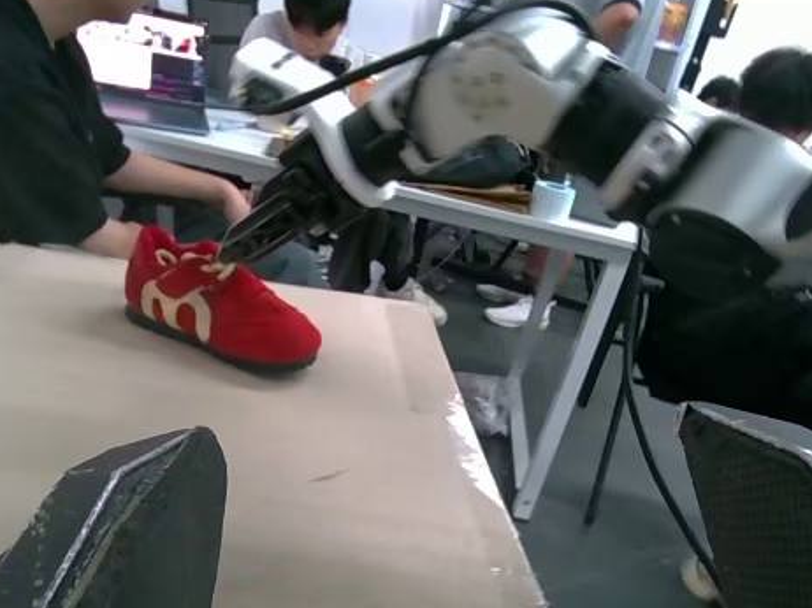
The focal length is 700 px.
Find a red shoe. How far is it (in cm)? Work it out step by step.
Position in the image: (211, 304)
Edges: (128, 264), (321, 344)
Size in the image = √((321 - 128)² + (344 - 264)²) = 209 px
Real size ≈ 14.7 cm
Depth = focal length · real size / size in the image = 700 · 14.7 / 209 = 49.2 cm
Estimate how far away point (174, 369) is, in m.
0.472
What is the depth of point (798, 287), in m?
0.323
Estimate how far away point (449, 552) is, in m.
0.363
